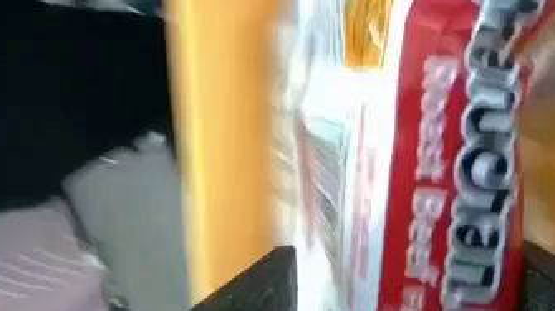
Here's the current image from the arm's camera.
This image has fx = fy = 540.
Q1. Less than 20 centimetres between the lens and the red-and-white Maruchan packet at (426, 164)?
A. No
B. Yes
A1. B. Yes

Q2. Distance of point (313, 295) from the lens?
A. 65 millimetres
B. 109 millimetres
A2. B. 109 millimetres

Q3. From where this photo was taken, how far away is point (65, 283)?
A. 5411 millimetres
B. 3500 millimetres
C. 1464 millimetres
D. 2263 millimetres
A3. C. 1464 millimetres

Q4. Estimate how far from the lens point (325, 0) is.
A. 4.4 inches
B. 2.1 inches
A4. A. 4.4 inches

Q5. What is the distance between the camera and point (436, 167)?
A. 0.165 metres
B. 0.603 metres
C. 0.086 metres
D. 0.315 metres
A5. C. 0.086 metres

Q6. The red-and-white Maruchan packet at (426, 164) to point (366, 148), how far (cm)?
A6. 1.1 centimetres.

